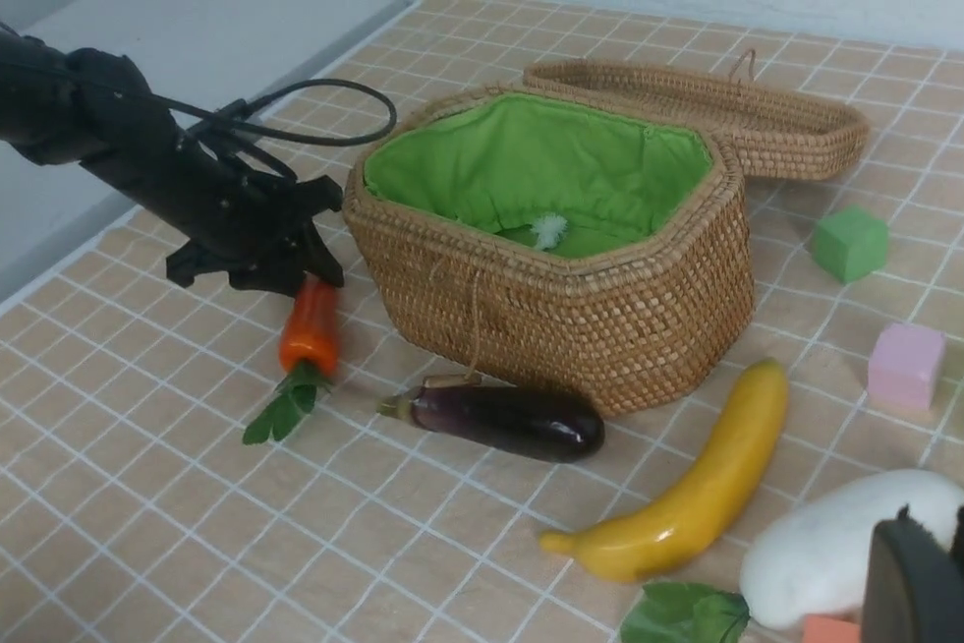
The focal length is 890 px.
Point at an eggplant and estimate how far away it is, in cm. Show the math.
Position in the image: (537, 424)
Opposite edges: (488, 445), (497, 385)
Size in pixels = sqrt((497 - 488)**2 + (445 - 385)**2) = 61 px
Real size ~ 3.9 cm
Depth = focal length * real size / size in pixels = 890 * 3.9 / 61 = 56.9 cm
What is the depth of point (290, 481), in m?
0.607
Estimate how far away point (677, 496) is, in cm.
48.8
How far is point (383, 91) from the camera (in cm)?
99.5
